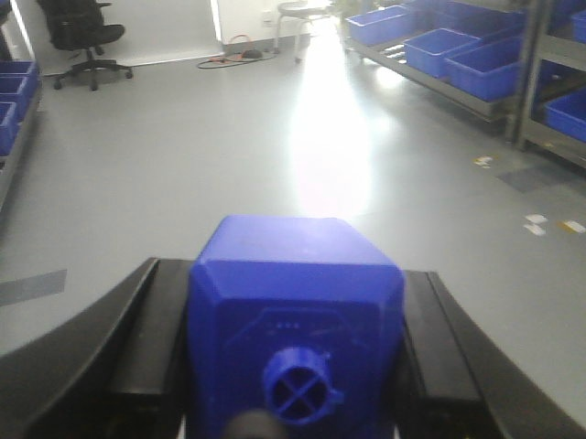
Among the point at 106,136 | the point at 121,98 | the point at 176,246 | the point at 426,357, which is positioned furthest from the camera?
the point at 121,98

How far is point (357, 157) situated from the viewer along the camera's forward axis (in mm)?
2372

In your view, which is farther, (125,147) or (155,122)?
(155,122)

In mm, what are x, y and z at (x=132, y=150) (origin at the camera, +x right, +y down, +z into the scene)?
(-866, -278, 2628)

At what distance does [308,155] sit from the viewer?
243.4cm

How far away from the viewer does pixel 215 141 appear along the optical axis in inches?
105.60

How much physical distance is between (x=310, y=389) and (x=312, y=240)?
35mm

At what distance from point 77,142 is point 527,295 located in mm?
2505

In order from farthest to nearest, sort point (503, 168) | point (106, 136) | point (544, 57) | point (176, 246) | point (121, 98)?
point (121, 98)
point (106, 136)
point (503, 168)
point (544, 57)
point (176, 246)

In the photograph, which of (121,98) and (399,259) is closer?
(399,259)

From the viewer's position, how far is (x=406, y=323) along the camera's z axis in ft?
0.296

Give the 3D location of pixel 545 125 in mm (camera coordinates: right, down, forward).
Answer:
(1221, -335, 2095)

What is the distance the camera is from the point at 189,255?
1.759 metres

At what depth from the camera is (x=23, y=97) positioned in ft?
8.337

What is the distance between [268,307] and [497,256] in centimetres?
174.4

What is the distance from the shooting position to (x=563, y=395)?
1151mm

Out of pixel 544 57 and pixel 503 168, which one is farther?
pixel 503 168

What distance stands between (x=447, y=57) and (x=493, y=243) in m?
1.284

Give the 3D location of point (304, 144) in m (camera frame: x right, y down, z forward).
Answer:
(0.132, -0.303, 2.553)

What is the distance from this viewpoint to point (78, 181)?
2.325m

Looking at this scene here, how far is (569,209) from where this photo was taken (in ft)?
6.003

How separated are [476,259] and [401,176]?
64.5 centimetres

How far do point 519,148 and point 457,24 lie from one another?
1085 millimetres
